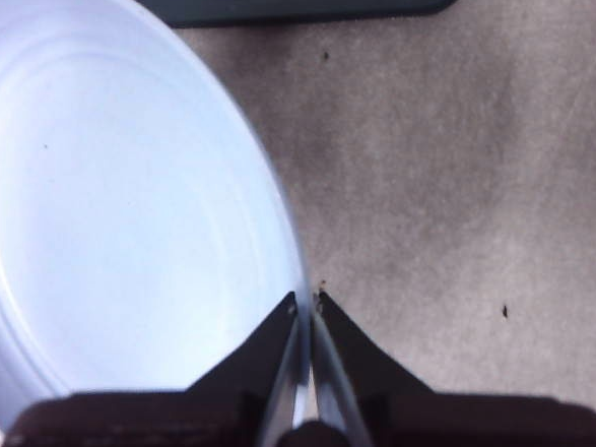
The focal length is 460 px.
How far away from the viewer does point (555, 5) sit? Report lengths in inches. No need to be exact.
I'd say 8 inches.

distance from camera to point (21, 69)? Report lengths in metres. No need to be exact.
0.18 metres.

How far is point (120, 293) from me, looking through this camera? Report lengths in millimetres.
I'd say 195 millimetres.

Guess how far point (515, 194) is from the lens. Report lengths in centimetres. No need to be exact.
Close to 21 centimetres.

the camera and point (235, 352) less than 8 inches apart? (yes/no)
yes

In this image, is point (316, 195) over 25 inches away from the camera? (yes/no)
no

